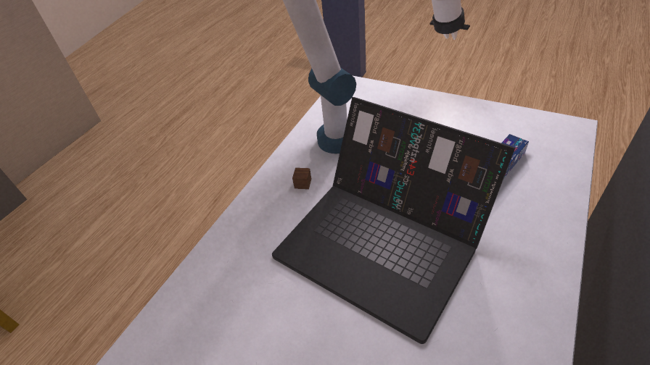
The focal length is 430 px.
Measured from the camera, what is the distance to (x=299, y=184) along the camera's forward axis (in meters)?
1.018

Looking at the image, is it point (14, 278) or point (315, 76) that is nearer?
point (315, 76)

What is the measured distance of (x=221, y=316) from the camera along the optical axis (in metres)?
0.810

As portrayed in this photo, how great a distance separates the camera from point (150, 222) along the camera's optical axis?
205.2 cm

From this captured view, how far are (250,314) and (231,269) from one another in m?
0.118

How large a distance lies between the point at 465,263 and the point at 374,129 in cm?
33.2

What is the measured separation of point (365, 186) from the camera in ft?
3.151

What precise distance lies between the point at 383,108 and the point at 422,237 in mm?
283

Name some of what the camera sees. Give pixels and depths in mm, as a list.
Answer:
- laptop (399, 216): 926 mm
- cube (302, 178): 1002 mm

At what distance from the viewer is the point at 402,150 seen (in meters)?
0.893

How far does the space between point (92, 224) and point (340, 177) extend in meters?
1.611

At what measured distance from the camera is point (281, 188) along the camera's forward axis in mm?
1036

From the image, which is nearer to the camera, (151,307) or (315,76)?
(151,307)

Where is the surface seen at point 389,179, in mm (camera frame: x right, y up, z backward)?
(141, 7, -923)

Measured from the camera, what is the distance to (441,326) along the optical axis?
0.757 meters

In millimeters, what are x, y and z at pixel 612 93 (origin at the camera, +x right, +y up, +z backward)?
(1644, 508, -2436)

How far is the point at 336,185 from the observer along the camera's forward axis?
1005 millimetres

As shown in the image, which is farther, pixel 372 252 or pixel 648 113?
pixel 648 113
